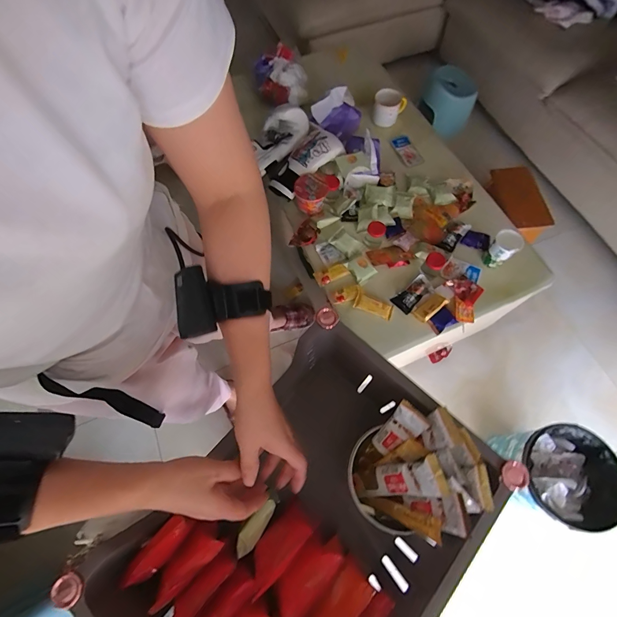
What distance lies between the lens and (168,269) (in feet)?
1.334

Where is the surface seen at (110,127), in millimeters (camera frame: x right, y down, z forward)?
(-115, -105, 195)

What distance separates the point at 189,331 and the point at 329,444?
33.8 centimetres

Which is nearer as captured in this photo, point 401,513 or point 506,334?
point 401,513

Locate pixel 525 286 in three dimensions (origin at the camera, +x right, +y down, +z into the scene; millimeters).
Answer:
(597, -60, 923)

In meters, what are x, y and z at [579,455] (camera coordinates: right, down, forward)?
(0.721, 0.390, 0.892)

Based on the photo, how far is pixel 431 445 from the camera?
0.398 meters

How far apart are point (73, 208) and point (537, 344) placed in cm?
155.6

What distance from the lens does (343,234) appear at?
953 mm

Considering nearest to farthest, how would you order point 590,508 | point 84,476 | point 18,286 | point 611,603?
point 18,286, point 84,476, point 590,508, point 611,603

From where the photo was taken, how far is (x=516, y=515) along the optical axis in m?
1.375

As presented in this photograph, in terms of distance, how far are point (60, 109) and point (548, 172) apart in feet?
5.905

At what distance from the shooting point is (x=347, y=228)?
1.005m

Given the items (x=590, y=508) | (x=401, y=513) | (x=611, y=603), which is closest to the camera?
(x=401, y=513)

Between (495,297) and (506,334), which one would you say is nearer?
(495,297)

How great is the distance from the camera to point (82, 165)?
0.624 feet

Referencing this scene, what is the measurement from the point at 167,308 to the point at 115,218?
0.659ft

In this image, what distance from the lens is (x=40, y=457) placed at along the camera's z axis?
27.5 centimetres

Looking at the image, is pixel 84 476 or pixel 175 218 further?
pixel 175 218

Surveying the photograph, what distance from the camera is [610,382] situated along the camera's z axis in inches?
46.81

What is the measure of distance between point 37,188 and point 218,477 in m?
0.282

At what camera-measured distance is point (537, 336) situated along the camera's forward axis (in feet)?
4.377

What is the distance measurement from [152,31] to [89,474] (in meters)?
0.340
